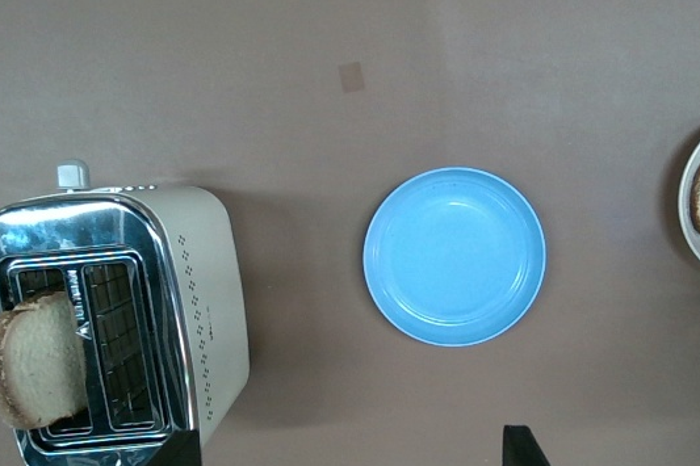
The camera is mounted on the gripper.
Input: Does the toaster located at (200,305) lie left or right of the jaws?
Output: left
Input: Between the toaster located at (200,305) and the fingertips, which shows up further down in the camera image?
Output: the fingertips
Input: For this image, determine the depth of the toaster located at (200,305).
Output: 45 centimeters
